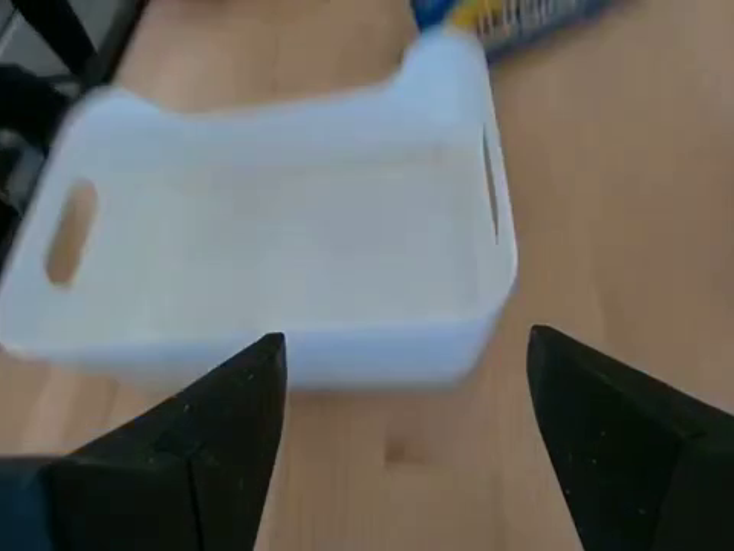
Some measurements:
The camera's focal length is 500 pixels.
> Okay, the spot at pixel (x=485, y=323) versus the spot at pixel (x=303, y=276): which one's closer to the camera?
The spot at pixel (x=485, y=323)
